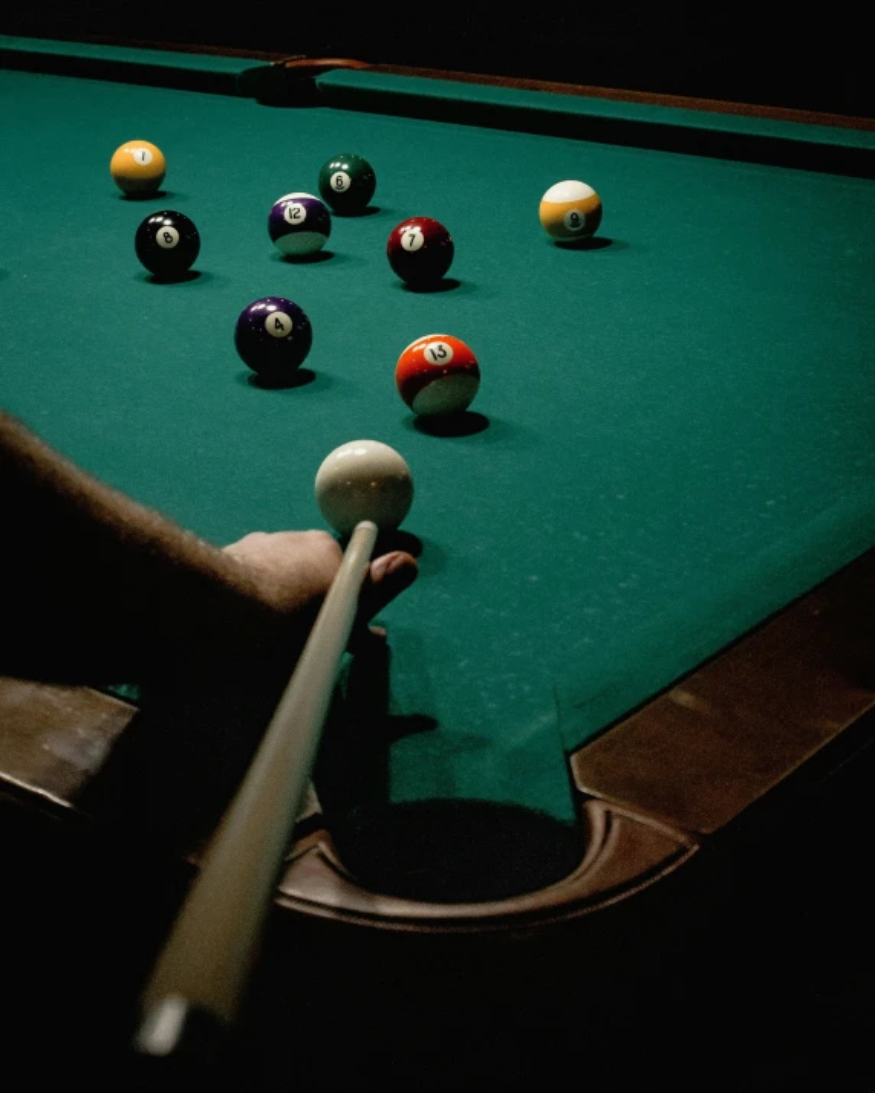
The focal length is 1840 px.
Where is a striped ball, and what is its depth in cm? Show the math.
Position in the image: (299, 223)
Endpoints: (271, 211), (328, 237)
Size in pixels = √((328 - 271)² + (237 - 211)²) = 63 px
Physical size ≈ 5.6 cm
Distance from the camera = focal length × physical size / size in pixels = 1840 × 5.6 / 63 = 163.6 cm
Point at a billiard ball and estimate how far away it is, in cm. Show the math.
Position in the image: (364, 486)
Endpoints: (315, 489), (412, 482)
Size in pixels = √((412 - 315)² + (489 - 482)²) = 97 px
Physical size ≈ 5.6 cm
Distance from the camera = focal length × physical size / size in pixels = 1840 × 5.6 / 97 = 106.2 cm
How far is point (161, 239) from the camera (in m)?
1.577
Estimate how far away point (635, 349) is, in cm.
139.7
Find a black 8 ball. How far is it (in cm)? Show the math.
Position in the image: (167, 243)
Endpoints: (162, 211), (172, 278)
Size in pixels = √((172 - 162)² + (278 - 211)²) = 68 px
Physical size ≈ 5.9 cm
Distance from the camera = focal length × physical size / size in pixels = 1840 × 5.9 / 68 = 159.6 cm
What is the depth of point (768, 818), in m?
0.836
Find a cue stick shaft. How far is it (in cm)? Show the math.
Position in the image: (254, 832)
Endpoints: (167, 1052), (374, 525)
Size in pixels = √((374 - 167)² + (1052 - 525)²) = 566 px
Physical size ≈ 19.7 cm
Distance from the camera = focal length × physical size / size in pixels = 1840 × 19.7 / 566 = 64.0 cm
